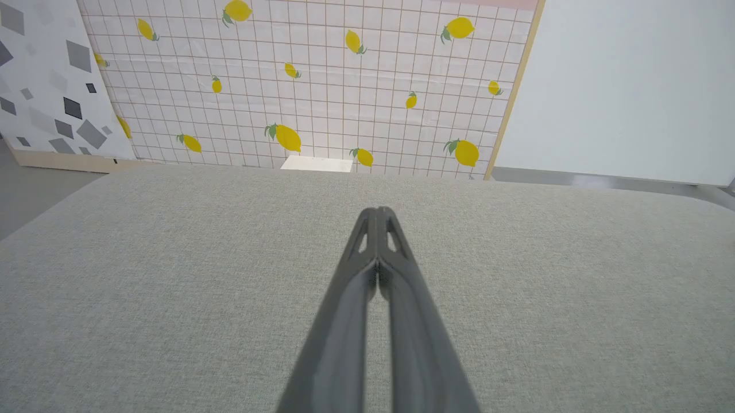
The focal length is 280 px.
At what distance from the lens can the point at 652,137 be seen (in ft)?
3.295

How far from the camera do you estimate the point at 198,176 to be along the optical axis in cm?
40.0

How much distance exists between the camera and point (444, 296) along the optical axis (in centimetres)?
23.7

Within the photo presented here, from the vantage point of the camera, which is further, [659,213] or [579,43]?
[579,43]

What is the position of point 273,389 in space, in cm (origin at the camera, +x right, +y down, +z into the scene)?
(-6.0, 12.5, 17.6)

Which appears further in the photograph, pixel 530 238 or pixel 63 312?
pixel 530 238

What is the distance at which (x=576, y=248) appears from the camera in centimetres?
29.8

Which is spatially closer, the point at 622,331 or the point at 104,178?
the point at 622,331

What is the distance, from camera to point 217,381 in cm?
17.8

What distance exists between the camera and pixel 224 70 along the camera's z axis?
2.622 feet

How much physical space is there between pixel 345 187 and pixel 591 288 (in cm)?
29.0

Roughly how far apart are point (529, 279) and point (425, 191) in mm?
170

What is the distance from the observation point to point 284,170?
433mm

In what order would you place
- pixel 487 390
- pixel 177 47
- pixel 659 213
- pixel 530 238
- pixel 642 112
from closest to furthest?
pixel 487 390, pixel 530 238, pixel 659 213, pixel 177 47, pixel 642 112

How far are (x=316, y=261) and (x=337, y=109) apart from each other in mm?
669

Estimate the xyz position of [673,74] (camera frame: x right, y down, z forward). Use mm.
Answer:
(1039, -410, 882)

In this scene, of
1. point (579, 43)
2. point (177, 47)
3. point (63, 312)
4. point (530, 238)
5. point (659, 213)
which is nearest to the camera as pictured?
point (63, 312)

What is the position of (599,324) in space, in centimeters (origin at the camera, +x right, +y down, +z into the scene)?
(19.3, 10.7, 22.2)

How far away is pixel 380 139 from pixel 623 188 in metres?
1.061

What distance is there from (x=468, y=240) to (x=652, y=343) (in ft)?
0.543

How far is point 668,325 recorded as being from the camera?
22.3cm

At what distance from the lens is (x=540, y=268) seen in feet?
0.883

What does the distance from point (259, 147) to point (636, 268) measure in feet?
3.097
